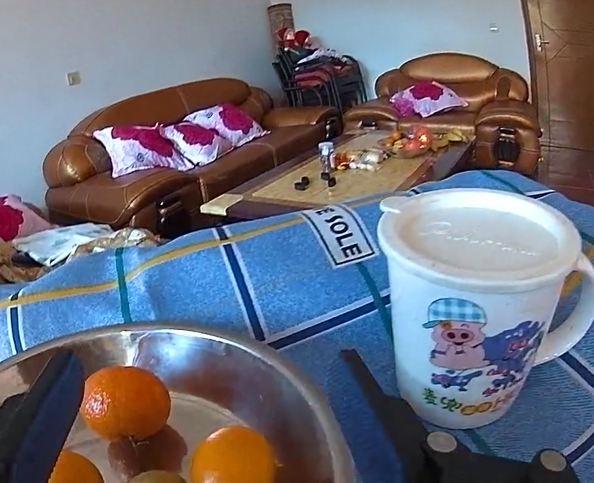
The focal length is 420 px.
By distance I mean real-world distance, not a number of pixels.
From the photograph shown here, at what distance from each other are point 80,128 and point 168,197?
0.969 m

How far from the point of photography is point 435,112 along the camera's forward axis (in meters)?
2.966

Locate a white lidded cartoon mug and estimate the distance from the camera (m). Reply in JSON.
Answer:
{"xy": [472, 313], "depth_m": 0.155}

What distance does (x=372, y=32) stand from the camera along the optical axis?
3712 millimetres

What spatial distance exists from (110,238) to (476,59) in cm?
329.2

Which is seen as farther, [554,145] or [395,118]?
[554,145]

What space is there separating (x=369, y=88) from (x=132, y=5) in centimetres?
236.7

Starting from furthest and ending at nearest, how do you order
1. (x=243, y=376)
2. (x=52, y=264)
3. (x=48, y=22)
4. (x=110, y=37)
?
1. (x=110, y=37)
2. (x=48, y=22)
3. (x=52, y=264)
4. (x=243, y=376)

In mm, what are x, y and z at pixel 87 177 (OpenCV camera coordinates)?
(-1182, -376, 2166)

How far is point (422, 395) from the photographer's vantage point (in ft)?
0.636

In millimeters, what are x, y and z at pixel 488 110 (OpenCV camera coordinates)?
(1463, -942, 2785)

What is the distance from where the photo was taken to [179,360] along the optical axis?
0.232 metres

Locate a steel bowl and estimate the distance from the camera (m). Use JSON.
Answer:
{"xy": [307, 389], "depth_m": 0.185}

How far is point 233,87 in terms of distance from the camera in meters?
3.326

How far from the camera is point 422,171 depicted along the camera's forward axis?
162.7 centimetres

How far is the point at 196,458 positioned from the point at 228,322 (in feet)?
0.341

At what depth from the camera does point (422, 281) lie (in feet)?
0.536

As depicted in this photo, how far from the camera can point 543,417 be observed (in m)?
0.180

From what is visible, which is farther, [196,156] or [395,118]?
[395,118]
